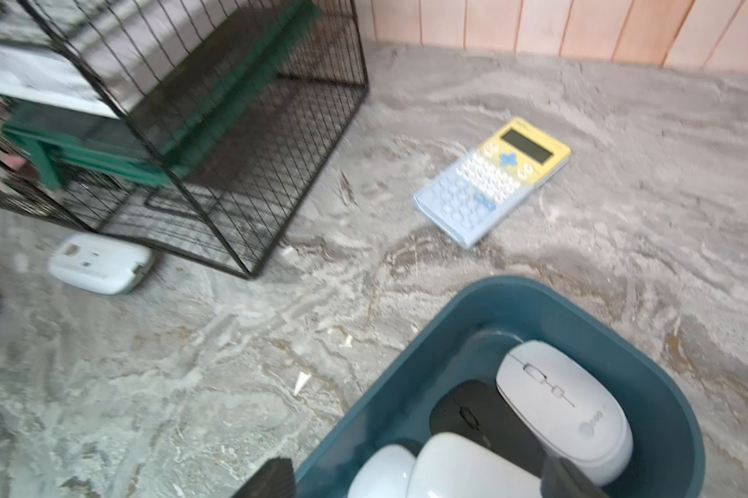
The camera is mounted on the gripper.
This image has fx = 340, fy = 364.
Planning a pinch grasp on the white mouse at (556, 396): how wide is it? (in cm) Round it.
It's about 6 cm across.
